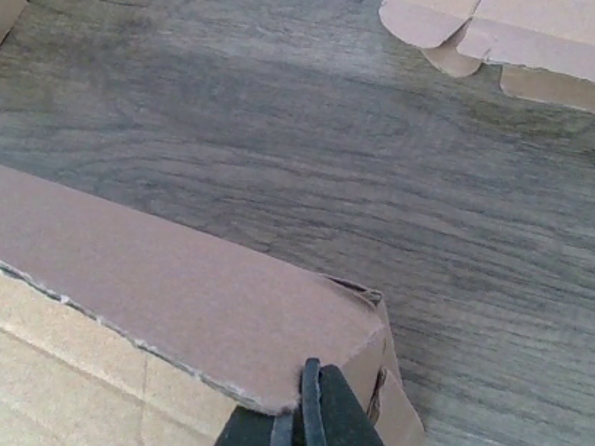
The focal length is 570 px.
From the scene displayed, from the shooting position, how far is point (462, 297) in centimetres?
30.0

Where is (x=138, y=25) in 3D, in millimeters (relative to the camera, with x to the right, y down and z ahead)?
(-124, -153, 432)

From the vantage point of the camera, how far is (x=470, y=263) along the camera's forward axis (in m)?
0.305

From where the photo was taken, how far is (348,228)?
329 millimetres

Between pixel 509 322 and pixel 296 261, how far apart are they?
11.8cm

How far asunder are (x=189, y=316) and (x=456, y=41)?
29.8 cm

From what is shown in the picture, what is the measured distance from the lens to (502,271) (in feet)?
0.982

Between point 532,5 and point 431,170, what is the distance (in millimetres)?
123

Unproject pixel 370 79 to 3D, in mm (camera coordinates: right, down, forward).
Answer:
(47, -91, 361)

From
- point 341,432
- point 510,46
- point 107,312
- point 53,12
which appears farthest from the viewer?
point 53,12

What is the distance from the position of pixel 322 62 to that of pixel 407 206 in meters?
0.119

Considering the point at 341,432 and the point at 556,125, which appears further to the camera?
the point at 556,125

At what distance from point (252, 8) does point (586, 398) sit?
1.059ft

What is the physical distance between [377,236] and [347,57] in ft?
0.414

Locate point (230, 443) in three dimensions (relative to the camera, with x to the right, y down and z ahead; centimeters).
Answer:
(-0.8, 2.6, 6.8)

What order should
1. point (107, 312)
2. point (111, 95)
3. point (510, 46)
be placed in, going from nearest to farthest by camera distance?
point (107, 312) → point (510, 46) → point (111, 95)

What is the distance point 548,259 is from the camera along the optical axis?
0.968 feet

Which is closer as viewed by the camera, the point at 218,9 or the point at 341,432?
the point at 341,432

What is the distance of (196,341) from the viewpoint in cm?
8.8

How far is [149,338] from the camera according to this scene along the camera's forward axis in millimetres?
85

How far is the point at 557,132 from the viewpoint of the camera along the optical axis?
1.040 feet

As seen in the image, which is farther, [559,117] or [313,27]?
[313,27]

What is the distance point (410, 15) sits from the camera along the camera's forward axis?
13.92 inches
